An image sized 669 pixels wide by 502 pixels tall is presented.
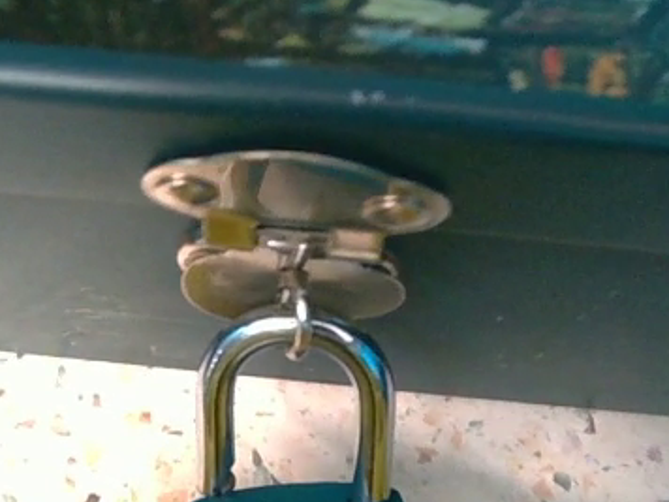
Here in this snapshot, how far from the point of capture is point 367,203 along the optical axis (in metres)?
0.062

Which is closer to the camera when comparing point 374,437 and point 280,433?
point 374,437

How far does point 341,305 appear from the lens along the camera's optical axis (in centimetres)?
8.0

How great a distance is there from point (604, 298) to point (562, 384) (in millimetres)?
30

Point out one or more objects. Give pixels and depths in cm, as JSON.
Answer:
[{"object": "hasp", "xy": [295, 202], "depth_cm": 6.3}, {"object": "shackle", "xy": [295, 399], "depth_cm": 11.4}]

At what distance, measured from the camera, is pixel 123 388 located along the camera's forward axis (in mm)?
112

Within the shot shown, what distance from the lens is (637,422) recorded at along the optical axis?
11.7cm

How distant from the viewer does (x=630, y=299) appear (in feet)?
0.263

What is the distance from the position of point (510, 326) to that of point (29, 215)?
0.183ft

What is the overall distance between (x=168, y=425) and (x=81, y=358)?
0.017m

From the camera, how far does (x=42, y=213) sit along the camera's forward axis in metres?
0.072

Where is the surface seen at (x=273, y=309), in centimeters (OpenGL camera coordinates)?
(-0.7, -0.6, -7.8)

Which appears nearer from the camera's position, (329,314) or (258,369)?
(329,314)

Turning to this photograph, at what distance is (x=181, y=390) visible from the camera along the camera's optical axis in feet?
0.371

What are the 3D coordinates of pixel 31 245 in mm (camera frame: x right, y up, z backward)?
(-33, 1, -78)

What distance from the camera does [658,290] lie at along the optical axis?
0.254 ft

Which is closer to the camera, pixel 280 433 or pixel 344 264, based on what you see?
pixel 344 264

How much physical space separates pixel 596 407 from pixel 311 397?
44 millimetres
